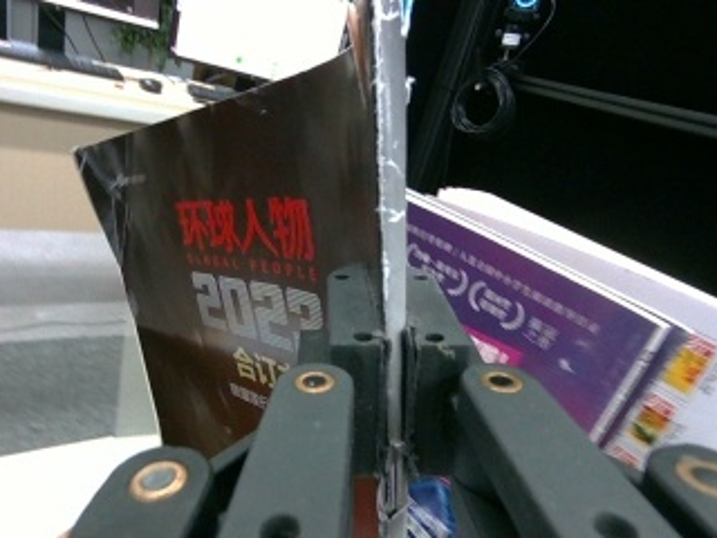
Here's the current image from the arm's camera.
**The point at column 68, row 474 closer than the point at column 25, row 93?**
Yes

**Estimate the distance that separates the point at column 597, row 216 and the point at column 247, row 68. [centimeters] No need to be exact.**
Roughly 131 cm.

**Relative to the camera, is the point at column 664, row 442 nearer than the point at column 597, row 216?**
Yes

